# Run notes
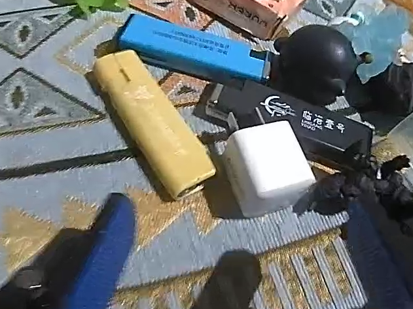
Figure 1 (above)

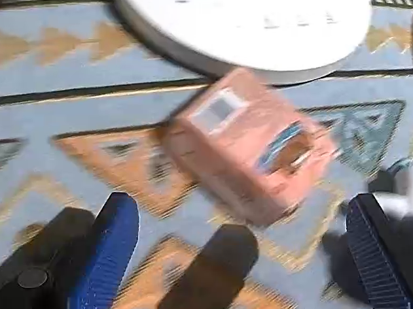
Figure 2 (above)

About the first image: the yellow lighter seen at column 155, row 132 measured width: 2.5 centimetres
